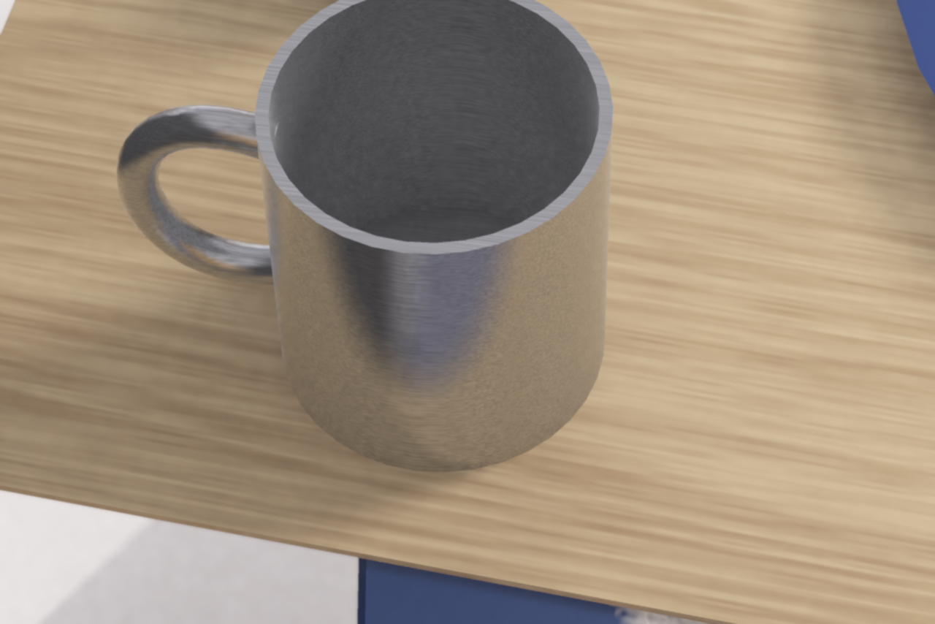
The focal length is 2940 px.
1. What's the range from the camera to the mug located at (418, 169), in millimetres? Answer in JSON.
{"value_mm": 725}
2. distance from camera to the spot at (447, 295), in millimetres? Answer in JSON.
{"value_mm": 640}
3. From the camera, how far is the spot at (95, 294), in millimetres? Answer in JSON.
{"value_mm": 730}
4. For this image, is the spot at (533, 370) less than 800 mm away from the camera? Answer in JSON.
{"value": true}
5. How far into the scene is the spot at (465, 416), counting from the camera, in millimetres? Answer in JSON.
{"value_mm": 679}
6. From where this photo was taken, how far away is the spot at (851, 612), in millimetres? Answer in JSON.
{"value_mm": 673}
